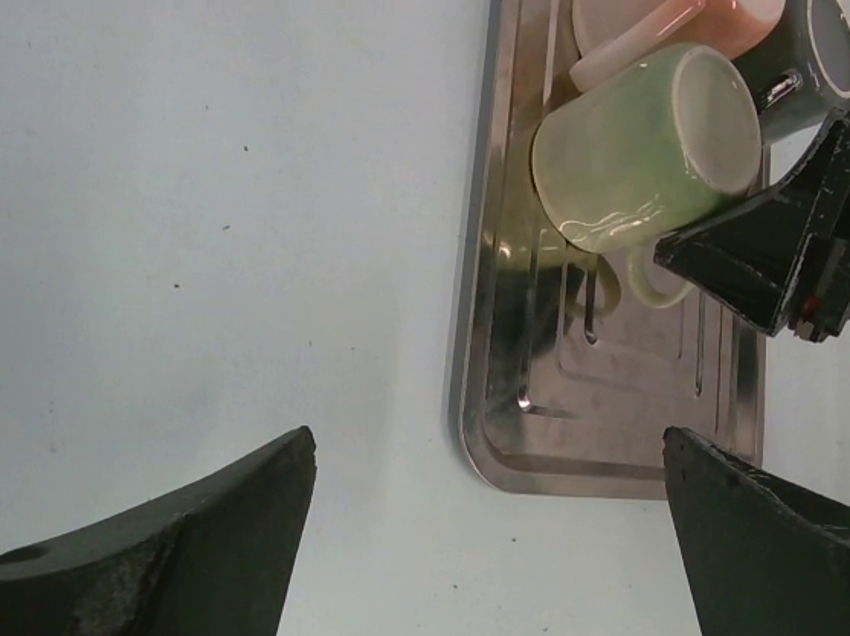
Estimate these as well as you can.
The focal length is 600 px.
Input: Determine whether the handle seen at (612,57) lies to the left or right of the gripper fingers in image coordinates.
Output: right
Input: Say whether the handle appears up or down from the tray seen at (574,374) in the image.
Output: up
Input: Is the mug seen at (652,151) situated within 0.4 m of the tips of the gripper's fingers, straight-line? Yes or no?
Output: yes
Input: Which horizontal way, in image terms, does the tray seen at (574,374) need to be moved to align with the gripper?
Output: left
